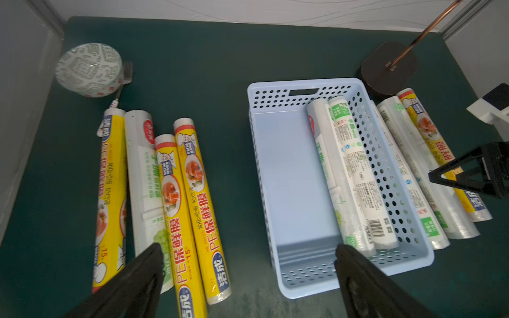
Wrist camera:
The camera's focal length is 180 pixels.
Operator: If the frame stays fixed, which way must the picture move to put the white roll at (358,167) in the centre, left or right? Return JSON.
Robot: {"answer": "left"}
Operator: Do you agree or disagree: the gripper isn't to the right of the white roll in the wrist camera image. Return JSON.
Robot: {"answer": "agree"}
